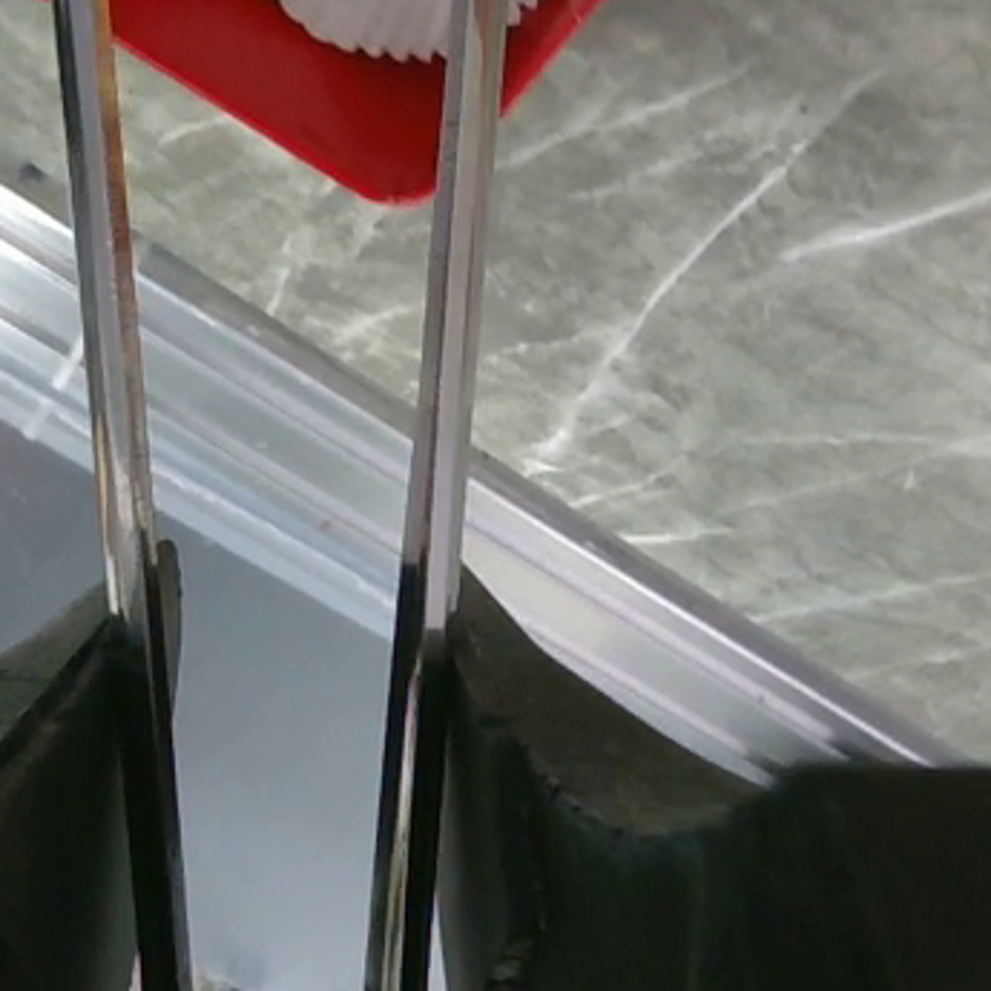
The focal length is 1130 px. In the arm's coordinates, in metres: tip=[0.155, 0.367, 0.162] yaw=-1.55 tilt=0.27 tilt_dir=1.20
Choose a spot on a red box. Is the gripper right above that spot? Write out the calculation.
Red box: at (360, 116)
Spot straight below the gripper: (477, 69)
Offset right in the picture ≈ -0.017 m
Offset up in the picture ≈ 0.010 m (measured in the arm's xy plane; from this camera angle, the point appears below the landing spot)
Picture right, in the arm's axes = (cos(yaw), sin(yaw)) = (cos(-1.55), sin(-1.55)) = (0.021, -1.000)
Picture up, in the arm's axes = (-sin(yaw), cos(yaw)) = (1.000, 0.021)
Move = offset right × picture right + offset up × picture up = -0.017 × (0.021, -1.000) + 0.010 × (1.000, 0.021) = (0.010, 0.017) m
Goal = tip + move = (0.155, 0.367) + (0.010, 0.017) = (0.165, 0.384) m
Distance to move = √(0.010² + 0.017²) = 0.01972 m
Lined up (within 0.02 m)? 0.01972 < 0.02, so yes
